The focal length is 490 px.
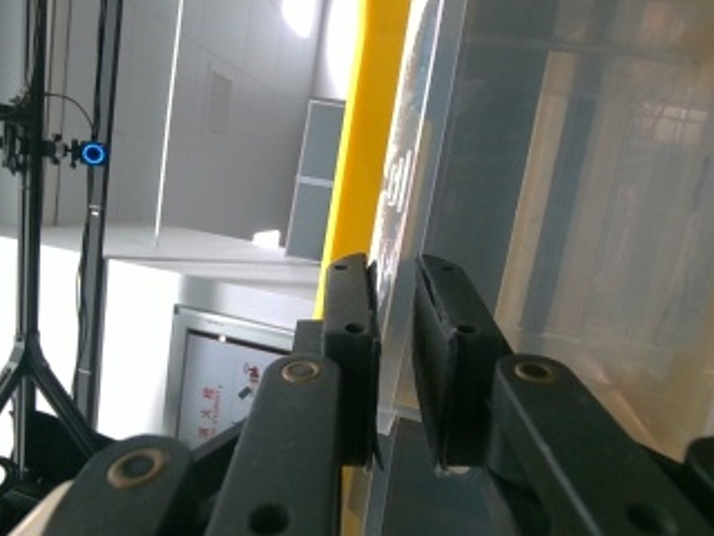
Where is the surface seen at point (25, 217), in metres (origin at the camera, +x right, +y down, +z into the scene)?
(-0.865, -0.131, 1.229)

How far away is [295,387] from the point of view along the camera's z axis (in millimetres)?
65

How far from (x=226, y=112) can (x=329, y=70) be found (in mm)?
904

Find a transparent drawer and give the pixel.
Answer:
[585, 224]

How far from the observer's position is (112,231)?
198.9cm

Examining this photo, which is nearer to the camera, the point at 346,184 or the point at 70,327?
the point at 346,184

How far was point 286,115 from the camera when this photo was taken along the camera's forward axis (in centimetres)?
290.8

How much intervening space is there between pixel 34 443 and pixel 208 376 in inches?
20.82

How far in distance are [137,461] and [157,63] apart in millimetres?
2261

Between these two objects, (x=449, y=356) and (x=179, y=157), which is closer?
(x=449, y=356)

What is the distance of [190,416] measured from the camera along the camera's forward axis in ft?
5.352

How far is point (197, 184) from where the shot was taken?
2343 mm

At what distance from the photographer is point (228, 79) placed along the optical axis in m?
2.401

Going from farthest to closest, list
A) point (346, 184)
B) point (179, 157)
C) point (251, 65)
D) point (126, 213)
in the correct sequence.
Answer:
point (251, 65) > point (179, 157) > point (126, 213) > point (346, 184)

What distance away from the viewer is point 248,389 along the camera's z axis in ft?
5.125

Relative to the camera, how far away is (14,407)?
136.0cm

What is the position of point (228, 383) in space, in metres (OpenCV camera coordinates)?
(-0.423, 0.378, 1.578)

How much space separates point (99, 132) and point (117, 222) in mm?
587
